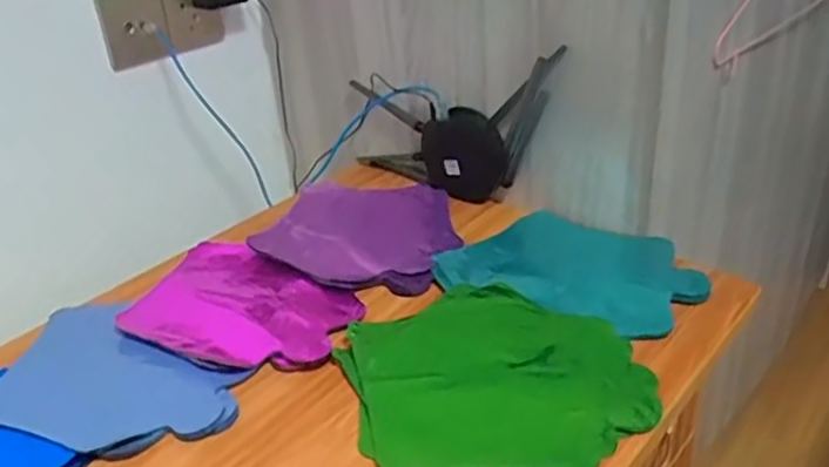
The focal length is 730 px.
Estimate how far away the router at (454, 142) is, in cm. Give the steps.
Edges: (349, 83), (567, 48)
Actual span ≈ 26.8 cm
Span in the image = sqrt((567 - 349)^2 + (83 - 48)^2) = 221 px
Distance = focal length * actual span / span in the image = 730 * 26.8 / 221 = 88.5 cm
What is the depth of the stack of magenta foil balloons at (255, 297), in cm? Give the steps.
Edges: (116, 326), (364, 305)
Actual span ≈ 24.8 cm
Span in the image = sqrt((364 - 116)^2 + (326 - 305)^2) = 249 px
Distance = focal length * actual span / span in the image = 730 * 24.8 / 249 = 72.7 cm
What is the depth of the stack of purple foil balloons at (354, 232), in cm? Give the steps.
Edges: (246, 238), (462, 241)
Actual span ≈ 25.2 cm
Span in the image = sqrt((462 - 246)^2 + (241 - 238)^2) = 216 px
Distance = focal length * actual span / span in the image = 730 * 25.2 / 216 = 85.2 cm
